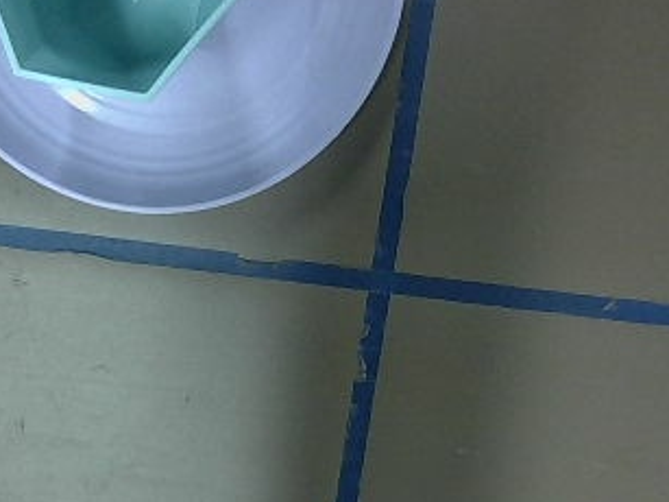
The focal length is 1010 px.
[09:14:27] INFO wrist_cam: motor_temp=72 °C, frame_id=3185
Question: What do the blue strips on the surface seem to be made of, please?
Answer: They seem to be made of adhesive tape, with some torn or worn edges.

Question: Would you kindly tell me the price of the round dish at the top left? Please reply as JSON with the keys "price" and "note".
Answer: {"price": null, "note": "The price can't be told from the photo."}

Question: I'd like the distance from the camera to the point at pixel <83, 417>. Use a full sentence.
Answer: Looking through the camera, the point at pixel <83, 417> is about 45.1 cm away.

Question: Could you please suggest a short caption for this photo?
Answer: Tableware beside crossed blue lines

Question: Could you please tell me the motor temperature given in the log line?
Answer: 72 °C

